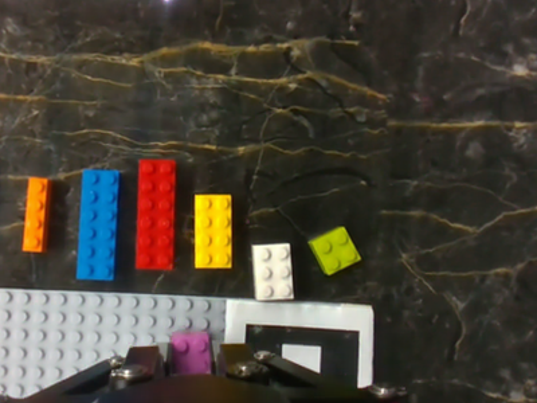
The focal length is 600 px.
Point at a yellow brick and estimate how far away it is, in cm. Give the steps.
Pixel: (212, 226)
Endpoints: (213, 195), (213, 267)
Size in the image = 267 − 195 = 72 px
Real size ≈ 3.2 cm
Distance = focal length × real size / size in the image = 600 × 3.2 / 72 = 26.7 cm
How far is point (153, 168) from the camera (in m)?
0.27
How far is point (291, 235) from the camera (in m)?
0.27
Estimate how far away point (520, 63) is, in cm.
28.0
